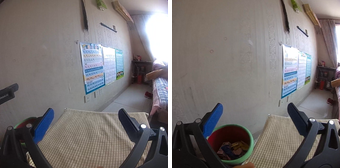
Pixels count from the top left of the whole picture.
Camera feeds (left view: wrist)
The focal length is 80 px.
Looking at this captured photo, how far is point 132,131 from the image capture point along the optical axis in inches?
2.40

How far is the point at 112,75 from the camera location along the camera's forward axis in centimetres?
127.7

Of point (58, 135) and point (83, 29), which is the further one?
point (83, 29)

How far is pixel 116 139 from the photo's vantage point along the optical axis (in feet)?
0.872

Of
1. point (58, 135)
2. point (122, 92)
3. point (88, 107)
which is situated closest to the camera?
point (58, 135)

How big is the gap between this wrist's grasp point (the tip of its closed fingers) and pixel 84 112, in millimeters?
405

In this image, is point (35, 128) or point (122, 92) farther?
point (122, 92)

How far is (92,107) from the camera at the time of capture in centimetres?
103.9

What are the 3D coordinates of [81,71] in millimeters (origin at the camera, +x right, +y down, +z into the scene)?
(-32, -127, 821)

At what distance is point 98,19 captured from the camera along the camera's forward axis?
88.6 centimetres

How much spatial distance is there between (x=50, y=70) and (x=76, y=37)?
42.3 cm

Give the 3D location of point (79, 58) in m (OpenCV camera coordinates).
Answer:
(-0.051, -0.259, 0.777)

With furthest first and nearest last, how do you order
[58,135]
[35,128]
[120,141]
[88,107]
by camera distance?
1. [88,107]
2. [58,135]
3. [120,141]
4. [35,128]

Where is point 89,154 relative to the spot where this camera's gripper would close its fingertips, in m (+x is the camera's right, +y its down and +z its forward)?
(0.015, 0.231, 0.088)

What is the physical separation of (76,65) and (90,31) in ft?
1.606

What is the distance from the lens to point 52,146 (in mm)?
253

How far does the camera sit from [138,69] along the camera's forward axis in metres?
2.077

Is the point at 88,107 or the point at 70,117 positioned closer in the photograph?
the point at 70,117

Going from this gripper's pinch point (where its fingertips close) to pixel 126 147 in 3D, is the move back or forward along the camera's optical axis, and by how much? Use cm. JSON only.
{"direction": "forward", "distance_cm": 8.2}

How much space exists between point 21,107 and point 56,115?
0.341 meters

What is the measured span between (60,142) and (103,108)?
3.366 feet

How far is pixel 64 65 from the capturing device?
688mm

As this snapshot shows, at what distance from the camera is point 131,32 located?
76.77 inches

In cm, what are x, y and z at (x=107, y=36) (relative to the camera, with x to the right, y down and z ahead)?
(36.0, -76.0, 105.7)

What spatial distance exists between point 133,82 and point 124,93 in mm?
882

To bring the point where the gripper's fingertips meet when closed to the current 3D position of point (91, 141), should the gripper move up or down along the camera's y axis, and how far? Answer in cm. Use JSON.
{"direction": "down", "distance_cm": 20.9}

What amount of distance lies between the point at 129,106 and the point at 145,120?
0.989 metres
